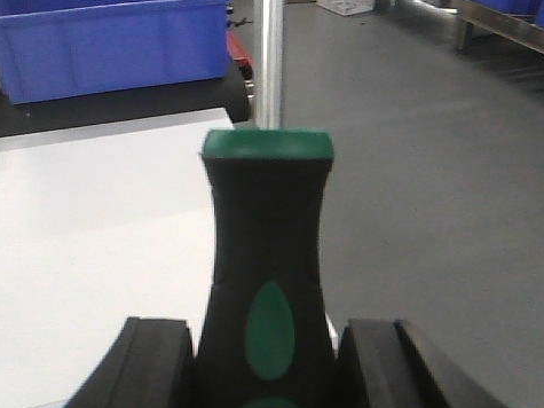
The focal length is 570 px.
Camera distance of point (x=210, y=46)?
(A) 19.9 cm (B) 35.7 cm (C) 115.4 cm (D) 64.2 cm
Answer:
C
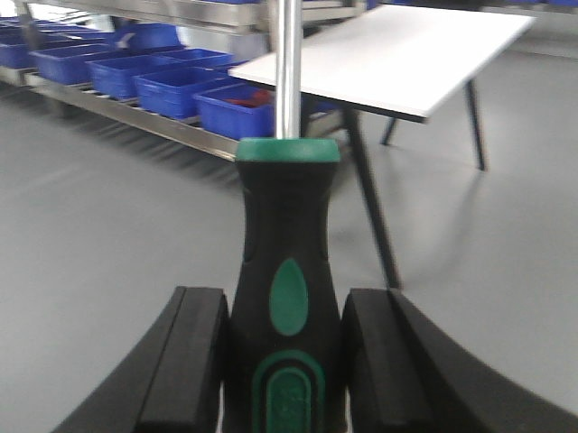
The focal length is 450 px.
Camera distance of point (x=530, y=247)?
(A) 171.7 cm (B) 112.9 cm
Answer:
A
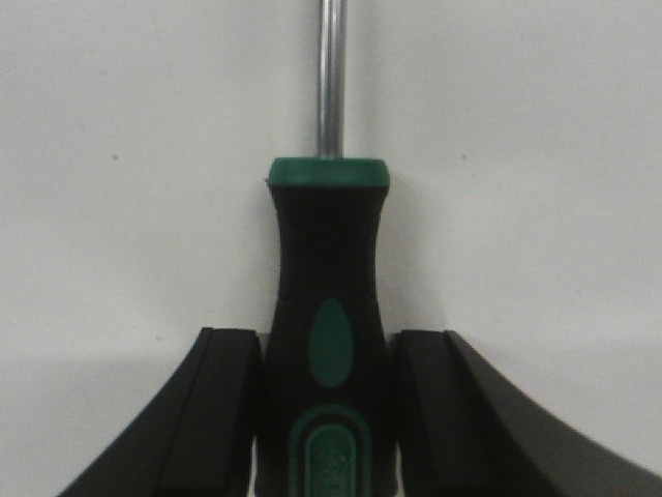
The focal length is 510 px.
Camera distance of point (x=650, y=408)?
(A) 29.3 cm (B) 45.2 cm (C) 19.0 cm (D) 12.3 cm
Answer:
D
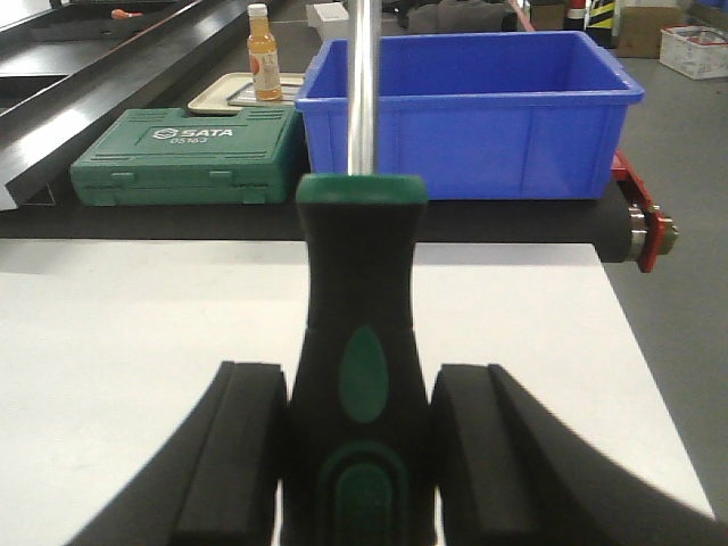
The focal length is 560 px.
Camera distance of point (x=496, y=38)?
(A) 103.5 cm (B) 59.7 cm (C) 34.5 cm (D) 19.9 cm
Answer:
A
